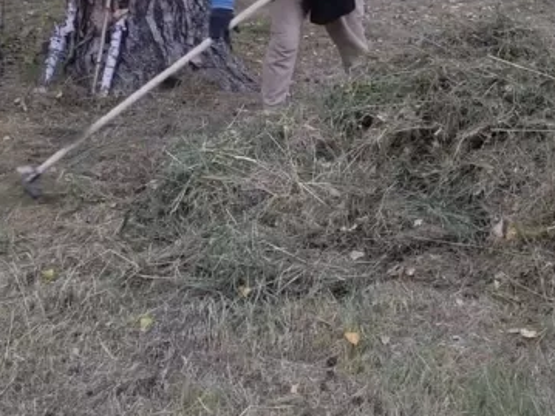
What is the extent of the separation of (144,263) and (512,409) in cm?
160

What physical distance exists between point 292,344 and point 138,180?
165 cm

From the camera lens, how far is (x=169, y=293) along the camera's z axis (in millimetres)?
4025

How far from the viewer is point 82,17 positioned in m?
6.36

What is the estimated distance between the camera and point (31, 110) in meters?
6.15

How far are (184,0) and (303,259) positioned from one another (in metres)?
2.62

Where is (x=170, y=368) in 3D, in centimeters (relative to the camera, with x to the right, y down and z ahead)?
(-32, 49, 358)

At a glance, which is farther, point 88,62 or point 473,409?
point 88,62

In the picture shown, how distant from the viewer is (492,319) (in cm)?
373

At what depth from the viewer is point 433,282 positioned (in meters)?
3.98

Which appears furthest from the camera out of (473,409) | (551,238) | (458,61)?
(458,61)

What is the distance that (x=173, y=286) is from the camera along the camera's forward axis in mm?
4067

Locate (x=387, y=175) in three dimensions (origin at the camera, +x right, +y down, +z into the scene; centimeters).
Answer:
(44, -13, 451)

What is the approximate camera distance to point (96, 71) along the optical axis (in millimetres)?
6274

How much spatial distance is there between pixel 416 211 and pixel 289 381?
3.75ft

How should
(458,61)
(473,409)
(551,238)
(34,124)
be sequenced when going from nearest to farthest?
(473,409)
(551,238)
(458,61)
(34,124)

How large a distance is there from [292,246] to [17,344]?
102 centimetres

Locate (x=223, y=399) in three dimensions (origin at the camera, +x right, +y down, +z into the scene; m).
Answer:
(-0.15, 0.55, 3.36)

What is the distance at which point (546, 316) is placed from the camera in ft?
12.2

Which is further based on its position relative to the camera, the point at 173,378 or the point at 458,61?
the point at 458,61

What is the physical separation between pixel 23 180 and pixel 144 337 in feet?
4.77

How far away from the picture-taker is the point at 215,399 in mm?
3368

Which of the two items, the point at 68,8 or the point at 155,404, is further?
the point at 68,8
